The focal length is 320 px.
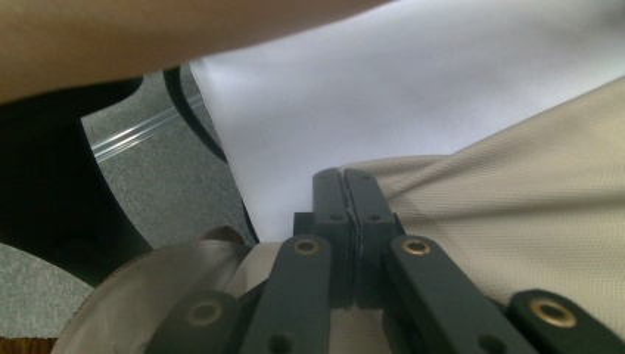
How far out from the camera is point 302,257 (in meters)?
0.068

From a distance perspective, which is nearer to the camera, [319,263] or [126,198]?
[319,263]

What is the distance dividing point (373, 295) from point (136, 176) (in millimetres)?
1211

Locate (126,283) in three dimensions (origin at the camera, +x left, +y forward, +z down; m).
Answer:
(0.151, 0.258, 0.087)

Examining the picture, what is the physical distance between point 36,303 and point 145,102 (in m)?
0.767

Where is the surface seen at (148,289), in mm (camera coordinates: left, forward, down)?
(132, 257, 91)

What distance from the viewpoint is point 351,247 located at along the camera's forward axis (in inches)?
3.20

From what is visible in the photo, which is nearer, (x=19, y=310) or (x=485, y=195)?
(x=485, y=195)

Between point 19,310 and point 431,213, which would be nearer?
point 431,213

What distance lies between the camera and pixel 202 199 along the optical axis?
40.95 inches

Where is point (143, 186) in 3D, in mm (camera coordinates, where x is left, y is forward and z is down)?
(575, 1091, 34)

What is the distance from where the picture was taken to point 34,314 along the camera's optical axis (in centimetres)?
96.5

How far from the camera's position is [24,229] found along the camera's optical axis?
0.204 metres

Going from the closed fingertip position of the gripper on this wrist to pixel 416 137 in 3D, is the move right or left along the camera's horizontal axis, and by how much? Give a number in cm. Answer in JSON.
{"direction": "right", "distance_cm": 4.4}

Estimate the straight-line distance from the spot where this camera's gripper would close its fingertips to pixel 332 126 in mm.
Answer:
66

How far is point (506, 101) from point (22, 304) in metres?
1.352

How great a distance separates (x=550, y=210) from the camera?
11.8 cm

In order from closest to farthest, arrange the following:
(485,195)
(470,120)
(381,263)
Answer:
(381,263) < (485,195) < (470,120)

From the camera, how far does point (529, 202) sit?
0.117 metres

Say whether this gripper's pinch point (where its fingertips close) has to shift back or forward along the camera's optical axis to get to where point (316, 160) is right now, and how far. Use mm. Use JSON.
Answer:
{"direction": "forward", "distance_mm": 48}

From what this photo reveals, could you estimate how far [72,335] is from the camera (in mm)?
247

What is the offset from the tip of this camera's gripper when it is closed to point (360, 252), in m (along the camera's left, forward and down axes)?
(-0.003, -0.033, 0.012)

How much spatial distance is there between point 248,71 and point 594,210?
0.174 m

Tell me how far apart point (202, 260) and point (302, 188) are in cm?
16.5

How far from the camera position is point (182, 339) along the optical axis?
1.95 inches

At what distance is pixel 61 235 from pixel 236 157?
158mm

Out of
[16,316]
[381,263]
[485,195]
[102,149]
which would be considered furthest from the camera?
[102,149]
